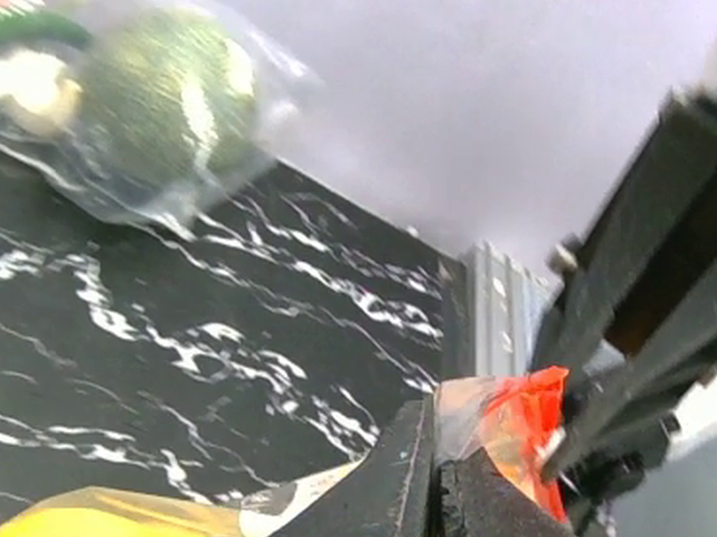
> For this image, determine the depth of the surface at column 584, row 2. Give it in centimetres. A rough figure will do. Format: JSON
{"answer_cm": 61}
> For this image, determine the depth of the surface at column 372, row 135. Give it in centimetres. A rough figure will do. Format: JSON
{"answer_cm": 72}
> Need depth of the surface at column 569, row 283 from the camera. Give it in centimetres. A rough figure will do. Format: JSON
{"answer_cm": 24}
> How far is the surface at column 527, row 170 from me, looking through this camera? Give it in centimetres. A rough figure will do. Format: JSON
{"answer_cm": 73}
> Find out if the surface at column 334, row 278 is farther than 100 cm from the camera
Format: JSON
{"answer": false}
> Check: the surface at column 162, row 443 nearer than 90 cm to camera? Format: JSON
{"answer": true}
